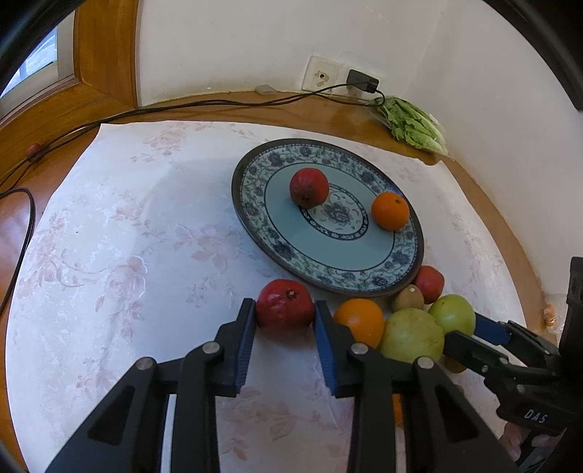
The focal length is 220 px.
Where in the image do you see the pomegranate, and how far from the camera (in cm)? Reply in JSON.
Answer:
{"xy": [285, 306], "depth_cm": 10.5}

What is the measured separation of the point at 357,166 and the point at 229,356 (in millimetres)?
226

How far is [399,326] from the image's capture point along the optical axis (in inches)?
4.24

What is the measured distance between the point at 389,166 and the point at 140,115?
1.245ft

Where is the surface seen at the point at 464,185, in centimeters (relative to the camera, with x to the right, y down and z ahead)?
(43.9, -15.1, 38.6)

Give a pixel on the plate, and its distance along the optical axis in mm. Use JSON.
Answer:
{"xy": [255, 222], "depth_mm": 151}

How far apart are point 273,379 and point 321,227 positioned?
116 mm

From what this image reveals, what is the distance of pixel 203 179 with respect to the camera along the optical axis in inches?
7.10

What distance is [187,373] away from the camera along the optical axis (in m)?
0.06

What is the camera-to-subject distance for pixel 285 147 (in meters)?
0.21

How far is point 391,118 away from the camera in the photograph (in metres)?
0.38

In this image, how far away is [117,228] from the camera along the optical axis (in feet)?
0.44

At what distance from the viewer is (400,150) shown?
0.35 m

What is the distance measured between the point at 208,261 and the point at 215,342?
2.71 inches

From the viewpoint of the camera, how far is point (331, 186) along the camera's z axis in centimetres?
20.6

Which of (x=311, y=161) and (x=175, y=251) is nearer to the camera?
(x=175, y=251)

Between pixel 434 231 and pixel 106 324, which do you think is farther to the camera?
pixel 434 231

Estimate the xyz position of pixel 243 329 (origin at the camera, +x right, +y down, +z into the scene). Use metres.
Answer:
(-0.017, 0.036, 0.093)

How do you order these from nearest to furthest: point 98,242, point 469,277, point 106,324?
point 106,324 < point 98,242 < point 469,277
